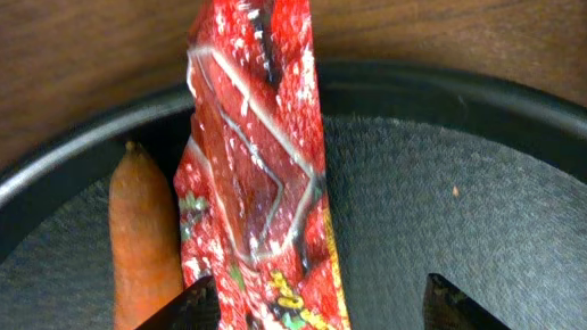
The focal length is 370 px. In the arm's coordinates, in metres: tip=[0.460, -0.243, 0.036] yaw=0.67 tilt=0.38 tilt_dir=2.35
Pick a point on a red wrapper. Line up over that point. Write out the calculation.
Red wrapper: at (258, 241)
Going straight down, the gripper lands at: (322, 278)
Gap right in the picture ≈ -0.016 m
Gap up in the picture ≈ 0.013 m
Picture right, in the arm's axes = (cos(yaw), sin(yaw)) = (cos(0.67), sin(0.67)) = (0.784, 0.621)
Picture up, in the arm's axes = (-sin(yaw), cos(yaw)) = (-0.621, 0.784)
Move = gap right × picture right + gap up × picture up = -0.016 × (0.784, 0.621) + 0.013 × (-0.621, 0.784) = (-0.021, 0.000) m
Goal = tip + move = (0.460, -0.243) + (-0.021, 0.000) = (0.439, -0.243) m
Distance to move = √((-0.021)² + 0.000²) = 0.021 m
Lined up already (within 0.02 m)? 0.021 ≥ 0.02, so no
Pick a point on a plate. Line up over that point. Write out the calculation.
Plate: at (498, 191)
Going straight down, the gripper lands at: (322, 278)
Gap right in the picture ≈ 0.061 m
Gap up in the picture ≈ 0.022 m
Picture right, in the arm's axes = (cos(yaw), sin(yaw)) = (cos(0.67), sin(0.67)) = (0.784, 0.621)
Picture up, in the arm's axes = (-sin(yaw), cos(yaw)) = (-0.621, 0.784)
Move = gap right × picture right + gap up × picture up = 0.061 × (0.784, 0.621) + 0.022 × (-0.621, 0.784) = (0.034, 0.055) m
Goal = tip + move = (0.460, -0.243) + (0.034, 0.055) = (0.494, -0.188) m
Distance to move = √(0.034² + 0.055²) = 0.065 m
Lined up already (within 0.02 m)? 0.065 ≥ 0.02, so no
